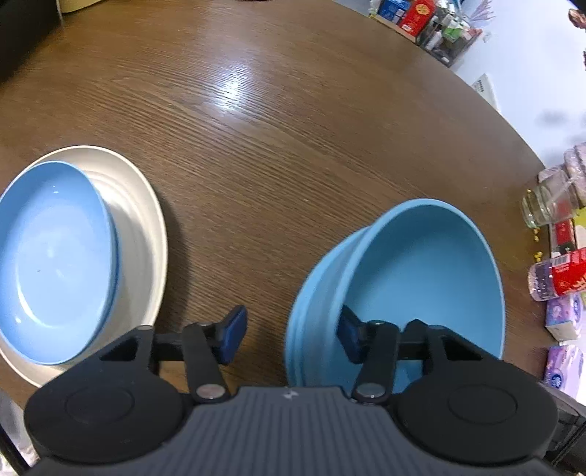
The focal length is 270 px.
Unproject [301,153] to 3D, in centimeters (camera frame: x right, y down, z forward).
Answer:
(0.9, -8.8, 25.4)

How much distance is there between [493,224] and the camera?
0.315 metres

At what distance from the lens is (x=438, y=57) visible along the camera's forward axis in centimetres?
139.1

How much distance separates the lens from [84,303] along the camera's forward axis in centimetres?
15.4

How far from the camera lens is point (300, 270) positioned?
0.222 meters

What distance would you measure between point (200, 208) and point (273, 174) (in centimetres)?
7.2

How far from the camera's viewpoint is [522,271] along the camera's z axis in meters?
0.314

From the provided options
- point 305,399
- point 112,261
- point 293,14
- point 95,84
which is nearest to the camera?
point 305,399

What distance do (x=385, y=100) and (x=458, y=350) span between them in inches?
13.43

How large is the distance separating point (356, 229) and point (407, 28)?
177.8 cm

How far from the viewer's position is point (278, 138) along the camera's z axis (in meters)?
0.253

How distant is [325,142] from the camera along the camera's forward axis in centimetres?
26.6

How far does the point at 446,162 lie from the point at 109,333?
417 mm

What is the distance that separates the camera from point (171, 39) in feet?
0.858

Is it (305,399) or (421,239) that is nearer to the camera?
(305,399)

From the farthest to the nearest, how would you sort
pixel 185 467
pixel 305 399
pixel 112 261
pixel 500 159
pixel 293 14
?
pixel 500 159 > pixel 293 14 > pixel 112 261 > pixel 305 399 > pixel 185 467

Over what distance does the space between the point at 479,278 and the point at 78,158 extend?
1.054 ft

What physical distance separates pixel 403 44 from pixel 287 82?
338 millimetres

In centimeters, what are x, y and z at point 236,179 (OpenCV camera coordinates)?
(-4.8, -5.7, 22.9)

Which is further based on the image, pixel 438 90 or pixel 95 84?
pixel 438 90

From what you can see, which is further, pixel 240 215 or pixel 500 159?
pixel 500 159

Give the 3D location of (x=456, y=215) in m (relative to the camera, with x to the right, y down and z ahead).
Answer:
(0.098, -0.018, 0.142)

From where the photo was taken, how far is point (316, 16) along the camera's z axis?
0.357 m
